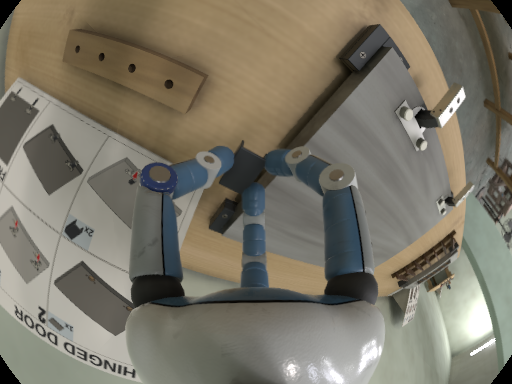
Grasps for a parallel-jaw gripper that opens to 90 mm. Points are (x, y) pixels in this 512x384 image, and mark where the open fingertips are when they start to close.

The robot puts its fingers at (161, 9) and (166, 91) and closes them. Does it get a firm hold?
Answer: No

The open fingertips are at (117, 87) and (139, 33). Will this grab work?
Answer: Yes

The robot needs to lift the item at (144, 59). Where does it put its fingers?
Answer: [[116, 86], [134, 32]]

